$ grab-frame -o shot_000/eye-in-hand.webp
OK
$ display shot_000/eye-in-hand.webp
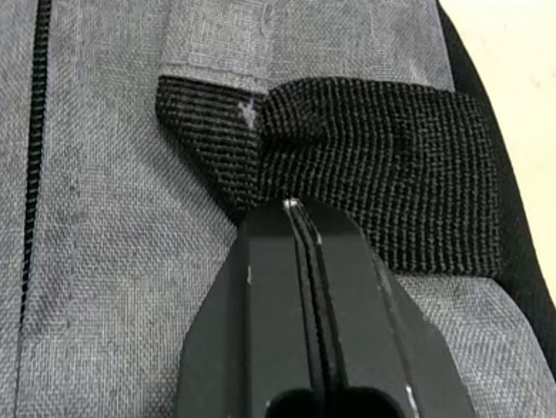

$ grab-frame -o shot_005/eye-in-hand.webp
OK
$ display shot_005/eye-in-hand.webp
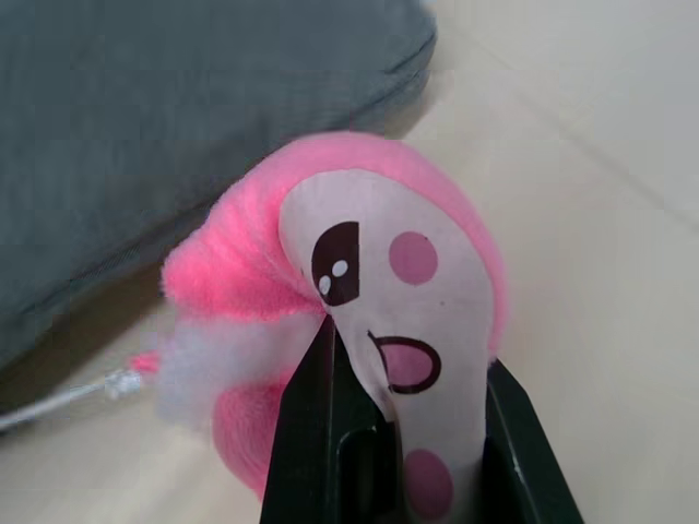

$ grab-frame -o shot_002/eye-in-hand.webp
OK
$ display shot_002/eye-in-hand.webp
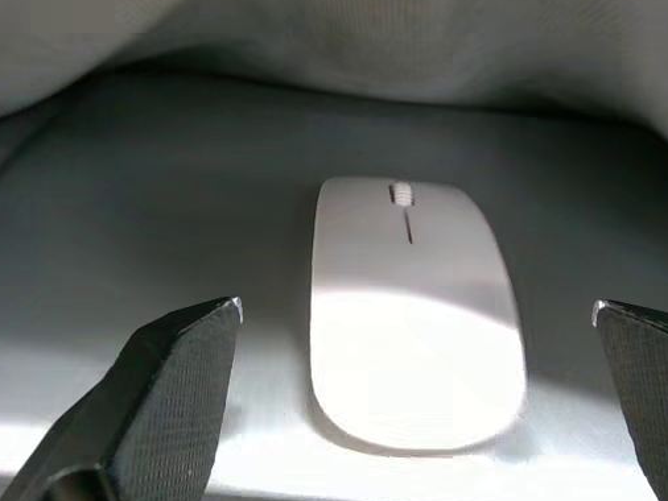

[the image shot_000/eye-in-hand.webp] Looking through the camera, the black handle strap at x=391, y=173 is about 4.2 inches away.
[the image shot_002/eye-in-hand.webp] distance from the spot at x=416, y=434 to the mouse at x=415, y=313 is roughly 1.3 inches
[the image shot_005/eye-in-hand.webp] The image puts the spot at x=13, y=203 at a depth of 3.9 inches.
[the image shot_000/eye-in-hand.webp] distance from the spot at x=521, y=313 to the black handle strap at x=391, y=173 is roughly 1.3 inches
